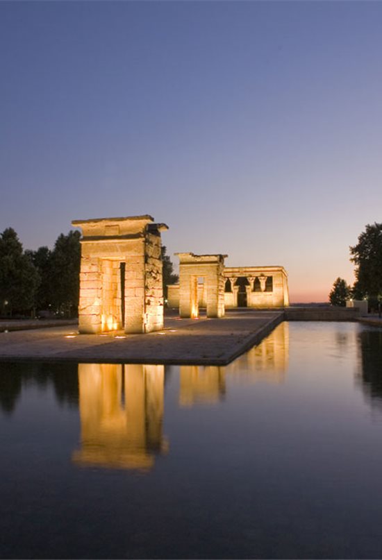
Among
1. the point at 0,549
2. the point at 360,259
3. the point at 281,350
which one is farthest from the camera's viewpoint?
the point at 360,259

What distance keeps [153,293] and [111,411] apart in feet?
42.4

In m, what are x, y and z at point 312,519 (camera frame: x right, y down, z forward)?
(0.82, 1.63, 2.94)

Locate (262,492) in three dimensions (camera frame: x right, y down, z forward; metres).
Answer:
(0.55, 1.65, 3.34)

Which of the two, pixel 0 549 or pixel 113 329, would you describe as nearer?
pixel 0 549

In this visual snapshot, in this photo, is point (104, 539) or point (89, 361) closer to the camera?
point (104, 539)

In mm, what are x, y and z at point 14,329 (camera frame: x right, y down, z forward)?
(-9586, 2685, 23516)

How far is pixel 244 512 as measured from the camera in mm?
3033

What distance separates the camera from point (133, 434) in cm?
480

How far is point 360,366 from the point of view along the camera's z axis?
9711 millimetres

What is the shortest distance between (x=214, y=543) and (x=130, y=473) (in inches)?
49.1

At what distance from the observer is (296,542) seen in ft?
8.79

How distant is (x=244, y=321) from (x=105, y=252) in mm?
10170

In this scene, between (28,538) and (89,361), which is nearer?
(28,538)

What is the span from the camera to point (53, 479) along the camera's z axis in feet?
11.8

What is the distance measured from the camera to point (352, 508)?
3.08 meters

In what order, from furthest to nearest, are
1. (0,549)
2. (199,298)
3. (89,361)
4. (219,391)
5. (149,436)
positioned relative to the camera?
(199,298) > (89,361) > (219,391) > (149,436) > (0,549)

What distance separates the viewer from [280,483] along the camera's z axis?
3512 millimetres

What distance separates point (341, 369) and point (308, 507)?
6.55m

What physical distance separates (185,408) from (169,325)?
1640 cm

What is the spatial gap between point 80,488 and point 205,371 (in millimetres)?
5349

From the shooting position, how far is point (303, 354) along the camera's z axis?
11.9m

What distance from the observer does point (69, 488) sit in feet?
11.2
